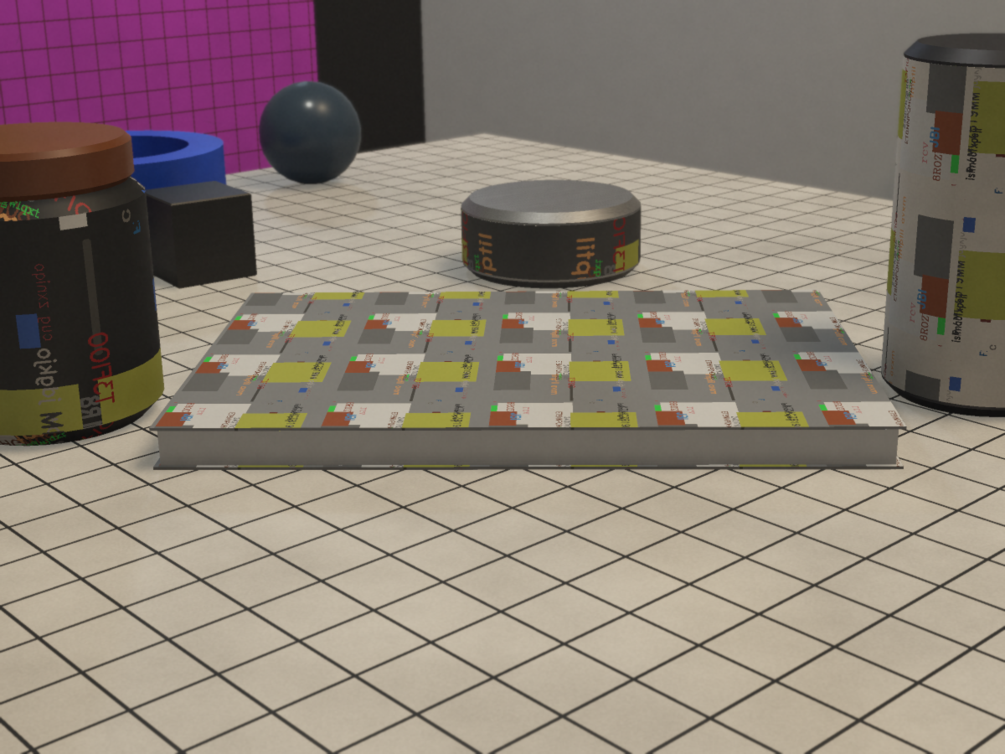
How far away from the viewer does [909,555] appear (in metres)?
0.393

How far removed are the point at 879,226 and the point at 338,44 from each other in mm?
1366

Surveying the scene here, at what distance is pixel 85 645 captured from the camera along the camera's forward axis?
13.91 inches

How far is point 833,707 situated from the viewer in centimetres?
32.1

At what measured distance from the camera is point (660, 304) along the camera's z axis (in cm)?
58.0

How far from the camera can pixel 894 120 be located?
339.2 centimetres

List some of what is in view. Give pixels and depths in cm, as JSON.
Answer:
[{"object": "ball", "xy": [309, 132], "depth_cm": 86.4}, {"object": "can", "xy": [551, 233], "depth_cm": 64.8}]

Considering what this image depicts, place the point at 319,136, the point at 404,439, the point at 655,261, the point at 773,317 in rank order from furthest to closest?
the point at 319,136
the point at 655,261
the point at 773,317
the point at 404,439

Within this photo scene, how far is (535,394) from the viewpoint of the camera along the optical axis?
48.0 cm

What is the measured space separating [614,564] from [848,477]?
9.5 centimetres

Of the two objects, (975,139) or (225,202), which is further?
(225,202)

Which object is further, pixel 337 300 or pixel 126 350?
pixel 337 300

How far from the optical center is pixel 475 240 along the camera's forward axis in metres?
0.668

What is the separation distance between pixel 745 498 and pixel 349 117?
51.5 centimetres

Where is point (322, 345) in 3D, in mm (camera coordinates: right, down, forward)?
(-66, -12, 535)

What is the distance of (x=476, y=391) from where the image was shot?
1.586 ft

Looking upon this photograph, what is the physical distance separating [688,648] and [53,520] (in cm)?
19.3

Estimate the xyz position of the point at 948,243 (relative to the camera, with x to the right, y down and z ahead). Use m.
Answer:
(0.147, -0.044, 0.478)
